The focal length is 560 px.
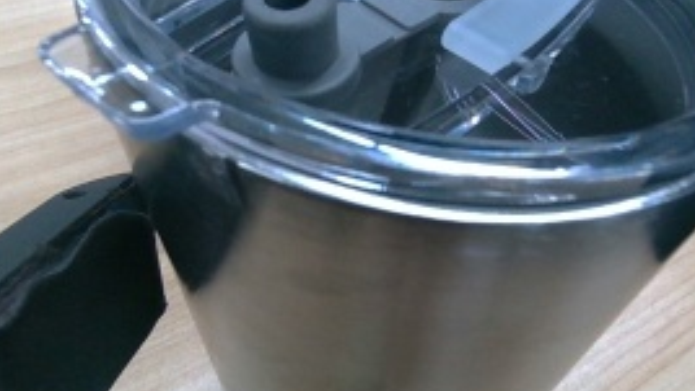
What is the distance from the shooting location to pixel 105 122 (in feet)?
0.90

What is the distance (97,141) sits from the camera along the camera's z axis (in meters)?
0.27

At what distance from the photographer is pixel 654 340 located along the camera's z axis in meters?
0.21

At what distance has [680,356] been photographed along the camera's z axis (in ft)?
0.67

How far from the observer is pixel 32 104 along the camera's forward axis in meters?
0.28

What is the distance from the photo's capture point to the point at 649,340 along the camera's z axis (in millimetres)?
209

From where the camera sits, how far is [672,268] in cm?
23.0

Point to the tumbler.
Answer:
[431, 280]
